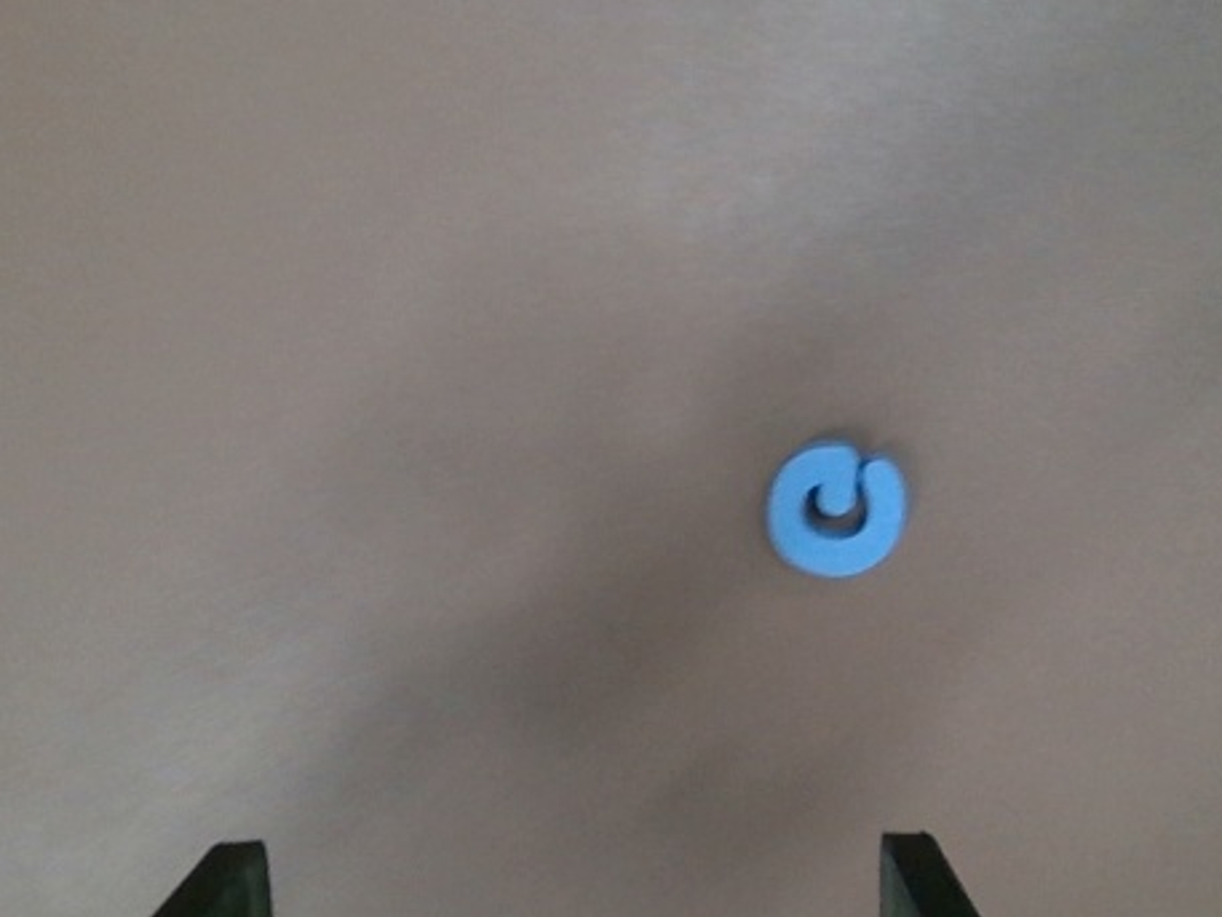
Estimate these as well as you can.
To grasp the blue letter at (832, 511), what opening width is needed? Around 3.3 cm.
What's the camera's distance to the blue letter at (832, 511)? Around 24.6 cm.
